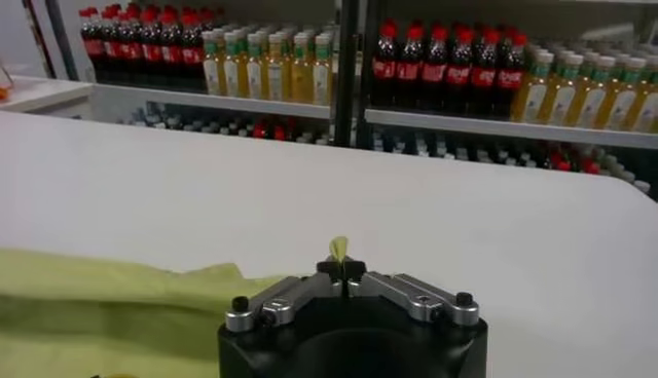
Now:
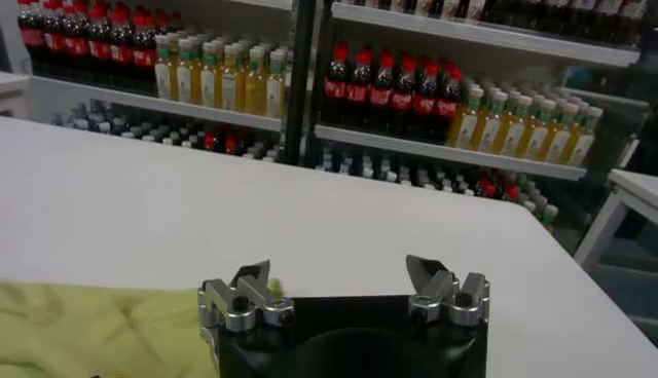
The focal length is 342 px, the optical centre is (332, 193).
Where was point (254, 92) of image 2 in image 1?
[300, 80]
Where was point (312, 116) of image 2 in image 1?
[361, 103]
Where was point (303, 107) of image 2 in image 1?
[352, 94]
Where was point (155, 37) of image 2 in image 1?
[202, 34]
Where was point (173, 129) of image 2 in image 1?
[223, 125]
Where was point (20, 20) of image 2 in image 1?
[82, 32]
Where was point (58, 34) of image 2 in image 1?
[115, 41]
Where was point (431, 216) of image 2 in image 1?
[510, 195]
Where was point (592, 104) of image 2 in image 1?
out of view
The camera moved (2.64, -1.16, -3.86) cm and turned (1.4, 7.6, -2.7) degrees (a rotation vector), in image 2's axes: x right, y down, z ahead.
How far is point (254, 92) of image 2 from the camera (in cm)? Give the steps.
Same point in image 1: (300, 80)
Lens distortion: small
Without the rotation = (300, 80) rotated by (-1.4, -7.6, 2.7) degrees = (259, 85)
Shift in y = 85 - 92 = -7 px, too small to triangulate
Depth by eye ≈ 108.9 cm
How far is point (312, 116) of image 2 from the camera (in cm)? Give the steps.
Same point in image 1: (361, 103)
Lens distortion: small
Without the rotation = (361, 103) rotated by (-1.4, -7.6, 2.7) degrees = (320, 113)
Shift in x = 320 - 312 = 8 px, too small to triangulate
Depth by eye ≈ 103.2 cm
